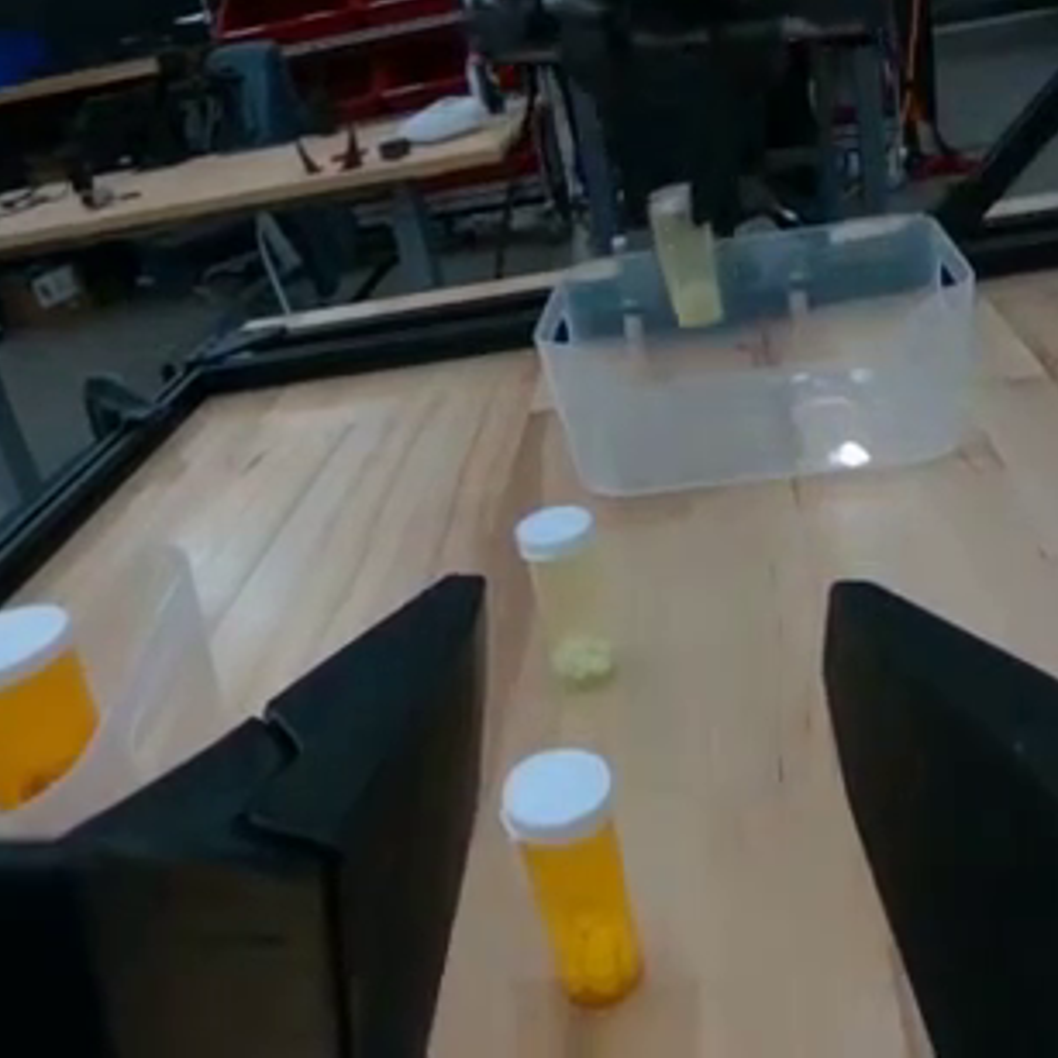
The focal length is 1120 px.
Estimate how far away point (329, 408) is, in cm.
72.2
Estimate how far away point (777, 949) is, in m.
0.29
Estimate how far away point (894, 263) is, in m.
0.56
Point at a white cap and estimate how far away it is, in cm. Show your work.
Pixel: (556, 794)
Edge pixels: (504, 796), (608, 796)
Apparent span = 608 - 504 = 104 px
True span ≈ 2.5 cm
Depth = focal length · true span / apparent span = 1120 · 2.5 / 104 = 26.9 cm
